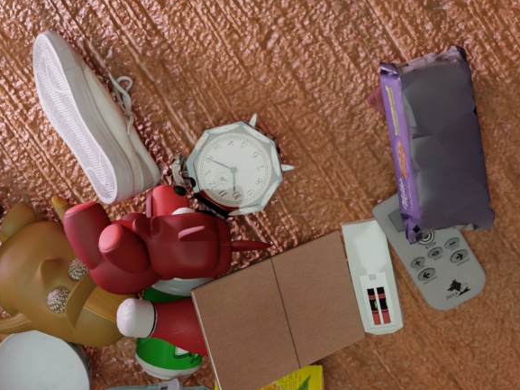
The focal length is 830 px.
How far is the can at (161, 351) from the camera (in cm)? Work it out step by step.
Edges: (172, 280), (167, 380)
True span across the line of sight ≈ 12.9 cm
Apparent span = √((172 - 167)² + (380 - 280)²) = 100 px
Distance = focal length × true span / apparent span = 830 × 12.9 / 100 = 107.1 cm
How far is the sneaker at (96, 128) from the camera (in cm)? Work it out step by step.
Edges: (36, 36), (137, 195)
True span across the line of sight ≈ 23.5 cm
Apparent span = √((137 - 36)² + (195 - 36)²) = 188 px
Distance = focal length × true span / apparent span = 830 × 23.5 / 188 = 103.8 cm
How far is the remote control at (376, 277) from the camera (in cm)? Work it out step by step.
Edges: (361, 220), (385, 334)
True span across the line of sight ≈ 14.0 cm
Apparent span = √((385 - 361)² + (334 - 220)²) = 116 px
Distance = focal length × true span / apparent span = 830 × 14.0 / 116 = 100.2 cm
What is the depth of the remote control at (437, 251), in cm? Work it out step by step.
Edges: (395, 194), (463, 302)
True span across the line of sight ≈ 14.9 cm
Apparent span = √((463 - 395)² + (302 - 194)²) = 128 px
Distance = focal length × true span / apparent span = 830 × 14.9 / 128 = 96.6 cm
